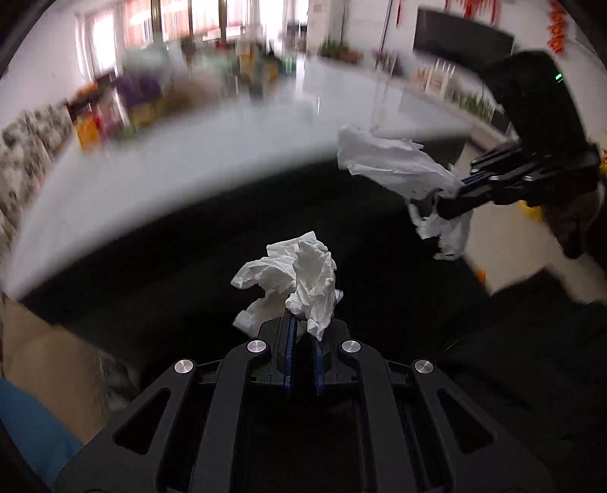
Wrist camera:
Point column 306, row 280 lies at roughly 4 in from the camera.
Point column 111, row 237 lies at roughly 5 in from the camera.
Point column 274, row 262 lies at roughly 5 in from the camera.
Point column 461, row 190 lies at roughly 5 in from the camera.
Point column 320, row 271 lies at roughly 4 in from the camera.
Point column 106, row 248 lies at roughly 5 in from the camera.
